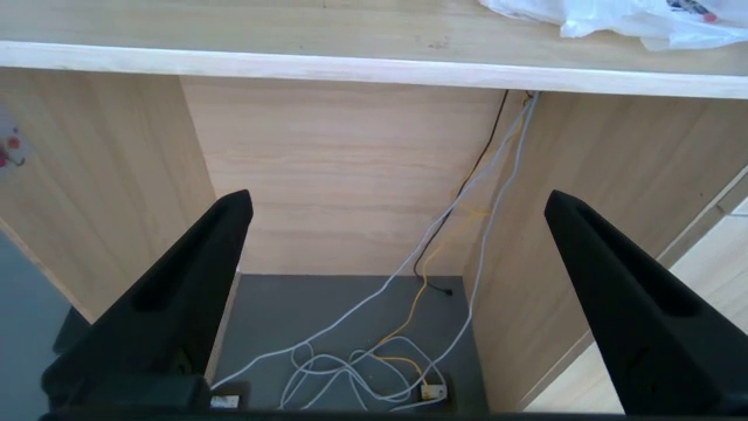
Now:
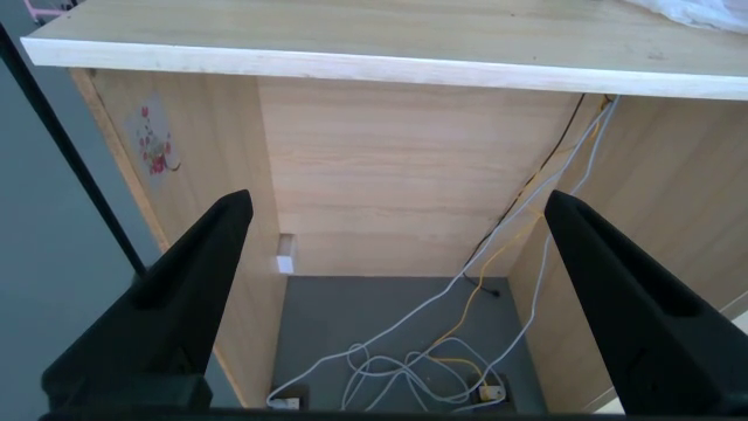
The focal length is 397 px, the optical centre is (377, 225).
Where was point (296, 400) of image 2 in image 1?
[235, 398]
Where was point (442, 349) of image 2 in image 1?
[387, 347]
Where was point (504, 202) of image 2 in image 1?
[445, 200]
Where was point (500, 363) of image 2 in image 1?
[442, 361]
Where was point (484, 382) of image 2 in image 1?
[423, 381]
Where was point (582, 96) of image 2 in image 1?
[506, 92]
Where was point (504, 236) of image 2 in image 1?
[451, 235]
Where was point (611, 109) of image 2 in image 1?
[532, 105]
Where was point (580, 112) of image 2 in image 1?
[505, 109]
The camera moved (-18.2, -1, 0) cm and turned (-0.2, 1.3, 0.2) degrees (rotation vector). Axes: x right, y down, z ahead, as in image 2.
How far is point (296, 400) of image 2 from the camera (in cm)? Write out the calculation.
Same point in image 1: (235, 398)
Lens distortion: small
Corrected for the turn = (235, 398) rotated by (0.2, -1.3, -0.2) degrees = (226, 398)
Disparity in x = 226 - 296 = -70 px
Pixels from centre = 226 - 377 = -151 px
Depth = (focal length * move right - pixels from centre * move ahead) / disparity = (397 * (-18.2) - (-151) * 0) / (-70) = (-7225.4 - 0) / (-70) = -7225.4 / (-70) = 103.2 cm
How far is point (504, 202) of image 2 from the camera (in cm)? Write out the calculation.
Same point in image 1: (445, 200)
Lens distortion: small
Corrected for the turn = (445, 200) rotated by (0.2, -1.3, -0.2) degrees = (436, 198)
Disparity in x = 436 - 504 = -68 px
Pixels from centre = 436 - 377 = 59 px
Depth = (focal length * move right - pixels from centre * move ahead) / disparity = (397 * (-18.2) - 59 * 0) / (-68) = (-7225.4 - 0) / (-68) = -7225.4 / (-68) = 106.3 cm
